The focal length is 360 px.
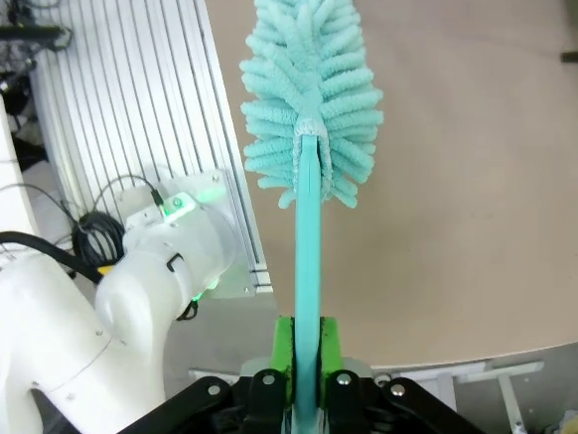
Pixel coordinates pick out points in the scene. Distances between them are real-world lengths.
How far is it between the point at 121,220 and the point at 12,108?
356 mm

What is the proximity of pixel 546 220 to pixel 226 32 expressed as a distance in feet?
1.45

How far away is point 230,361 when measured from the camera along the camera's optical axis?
5.780 feet

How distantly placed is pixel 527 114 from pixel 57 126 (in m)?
0.81

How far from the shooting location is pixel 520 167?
35.0cm

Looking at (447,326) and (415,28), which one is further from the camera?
(447,326)

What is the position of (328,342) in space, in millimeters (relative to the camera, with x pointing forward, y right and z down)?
(124, 14, 45)

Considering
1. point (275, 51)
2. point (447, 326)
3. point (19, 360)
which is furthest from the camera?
point (447, 326)

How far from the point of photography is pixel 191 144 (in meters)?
0.58

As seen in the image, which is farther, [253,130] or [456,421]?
[253,130]

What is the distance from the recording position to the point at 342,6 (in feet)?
0.52

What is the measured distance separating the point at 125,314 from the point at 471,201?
0.43 m

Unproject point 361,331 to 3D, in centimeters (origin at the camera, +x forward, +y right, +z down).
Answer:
(47.3, 10.0, 15.7)

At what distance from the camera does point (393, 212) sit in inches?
15.95

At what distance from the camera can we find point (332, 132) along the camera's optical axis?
0.501 ft

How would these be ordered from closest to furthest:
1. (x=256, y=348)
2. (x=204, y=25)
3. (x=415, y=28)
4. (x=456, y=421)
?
(x=456, y=421) < (x=415, y=28) < (x=204, y=25) < (x=256, y=348)

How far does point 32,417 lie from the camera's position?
10.76 inches

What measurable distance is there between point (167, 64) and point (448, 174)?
0.46 m

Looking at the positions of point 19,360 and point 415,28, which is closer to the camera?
point 19,360

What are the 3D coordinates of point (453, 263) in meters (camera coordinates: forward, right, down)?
(0.410, 0.204, 0.056)

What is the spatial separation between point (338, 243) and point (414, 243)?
0.307 feet

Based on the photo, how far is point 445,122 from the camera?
1.168 ft

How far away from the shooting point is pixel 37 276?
297 millimetres
